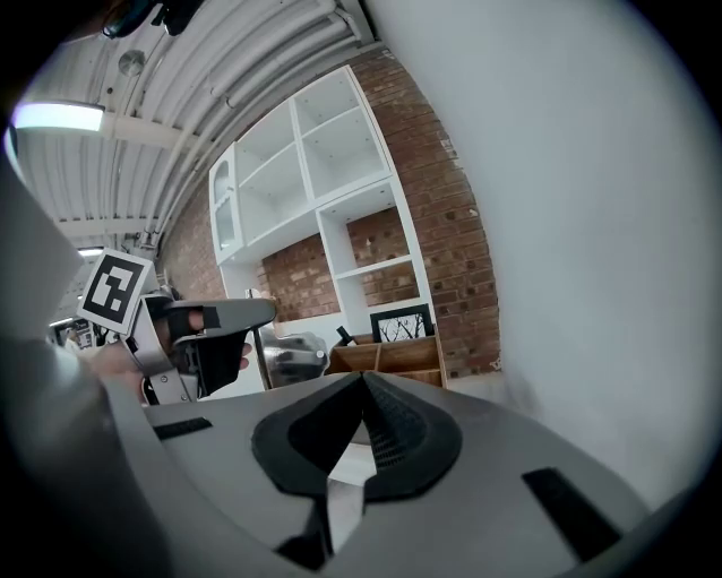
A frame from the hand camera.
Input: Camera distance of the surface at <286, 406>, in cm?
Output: 6.2 centimeters
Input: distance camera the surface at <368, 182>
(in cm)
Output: 48.0 centimeters
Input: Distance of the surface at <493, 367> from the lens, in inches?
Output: 27.8 inches
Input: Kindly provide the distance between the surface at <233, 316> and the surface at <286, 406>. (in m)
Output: 0.118 meters
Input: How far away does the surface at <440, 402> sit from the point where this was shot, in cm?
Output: 6.4 centimeters
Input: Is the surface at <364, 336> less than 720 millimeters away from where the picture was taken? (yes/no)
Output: Yes
